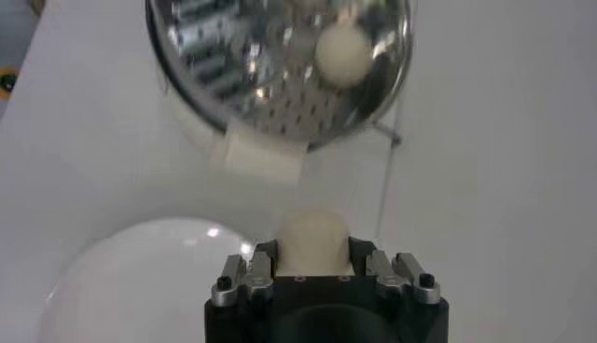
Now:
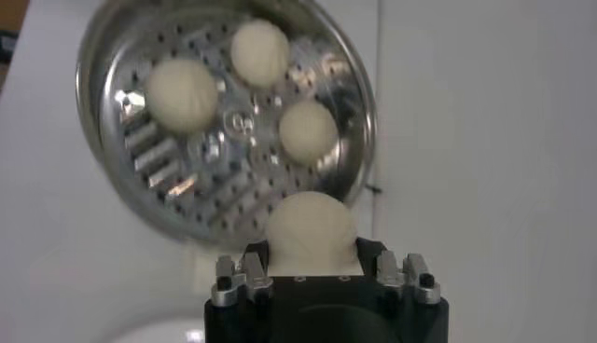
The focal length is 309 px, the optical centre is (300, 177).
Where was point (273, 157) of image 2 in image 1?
[308, 70]
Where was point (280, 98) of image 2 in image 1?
[320, 17]
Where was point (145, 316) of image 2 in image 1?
[166, 212]
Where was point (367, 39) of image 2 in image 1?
out of view
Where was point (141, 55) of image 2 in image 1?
out of view
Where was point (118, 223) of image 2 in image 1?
[150, 122]
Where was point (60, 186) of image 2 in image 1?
[101, 78]
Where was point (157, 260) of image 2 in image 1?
[182, 164]
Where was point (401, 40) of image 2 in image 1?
out of view
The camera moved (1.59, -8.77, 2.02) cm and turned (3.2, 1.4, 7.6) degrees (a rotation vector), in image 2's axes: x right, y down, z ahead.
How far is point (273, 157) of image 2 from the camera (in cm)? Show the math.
In image 1: (308, 70)
Lens distortion: small
With the camera's turn undone = (308, 70) rotated by (-3.2, -1.4, -7.6) degrees = (288, 89)
Shift in y = 89 − 157 = -68 px
Pixels from centre = 89 − 177 = -88 px
Depth = (focal length × move down − pixels from centre × move ahead) ÷ shift = (309 × (-8.77) − (-88) × 2.02) ÷ (-68) = (-2709.93 − (-177.76)) ÷ (-68) = -2532.17 ÷ (-68) = 37.2 cm
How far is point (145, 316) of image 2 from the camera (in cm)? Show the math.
In image 1: (166, 212)
Lens distortion: small
With the camera's turn undone = (166, 212) rotated by (-3.2, -1.4, -7.6) degrees = (163, 248)
Shift in y = 248 − 316 = -68 px
Pixels from centre = 248 − 177 = 71 px
Depth = (focal length × move down − pixels from centre × move ahead) ÷ shift = (309 × (-8.77) − 71 × 2.02) ÷ (-68) = (-2709.93 − 143.42) ÷ (-68) = -2853.35 ÷ (-68) = 42.0 cm
